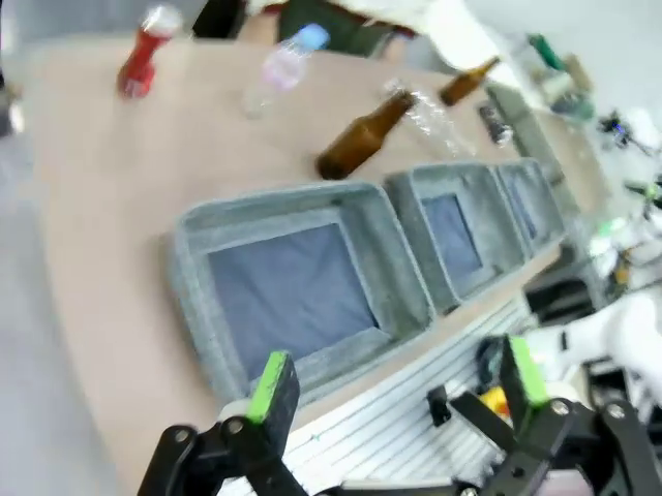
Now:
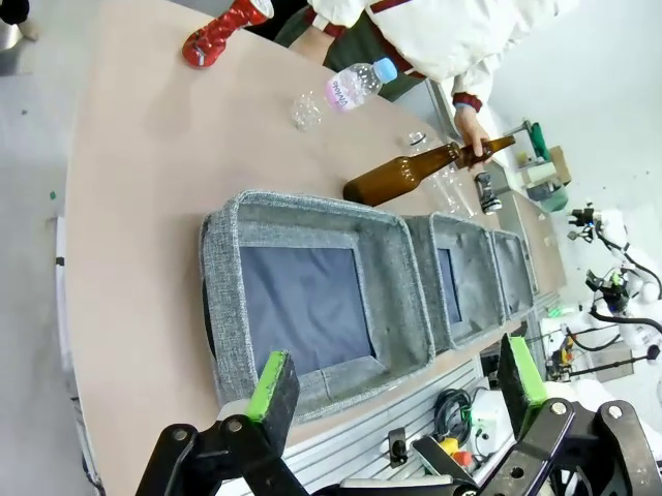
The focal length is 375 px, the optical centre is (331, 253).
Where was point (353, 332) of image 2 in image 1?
[350, 306]
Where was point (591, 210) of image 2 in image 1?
[617, 115]
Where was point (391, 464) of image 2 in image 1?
[435, 423]
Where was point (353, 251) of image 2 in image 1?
[337, 225]
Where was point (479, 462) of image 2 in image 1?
hidden
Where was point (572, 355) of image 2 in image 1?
[628, 273]
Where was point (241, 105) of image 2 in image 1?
[190, 116]
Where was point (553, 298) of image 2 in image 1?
[600, 213]
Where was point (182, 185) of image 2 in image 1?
[144, 212]
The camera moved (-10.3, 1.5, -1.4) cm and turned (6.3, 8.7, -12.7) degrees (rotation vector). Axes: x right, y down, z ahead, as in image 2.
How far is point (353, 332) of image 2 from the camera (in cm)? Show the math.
Same point in image 1: (350, 306)
Lens distortion: small
Without the rotation = (350, 306) rotated by (-6.3, -8.7, 12.7) degrees = (276, 346)
Shift in x = 276 - 353 = -77 px
Pixels from centre = 276 - 331 = -55 px
Depth = (focal length * move right - pixels from centre * move ahead) / shift = (375 * (-10.3) - (-55) * (-1.4)) / (-77) = (-3862.5 - 77) / (-77) = -3939.5 / (-77) = 51.2 cm
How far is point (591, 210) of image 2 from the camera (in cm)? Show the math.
Same point in image 1: (617, 115)
Lens distortion: too large to triangulate
Depth by eye ≈ 168.9 cm
